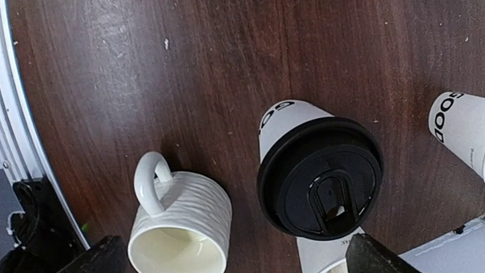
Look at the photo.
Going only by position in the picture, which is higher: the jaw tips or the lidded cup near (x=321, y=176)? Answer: the lidded cup near (x=321, y=176)
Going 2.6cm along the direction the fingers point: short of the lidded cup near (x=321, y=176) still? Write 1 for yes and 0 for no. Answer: 1
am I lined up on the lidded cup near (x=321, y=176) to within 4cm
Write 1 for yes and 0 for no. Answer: 0
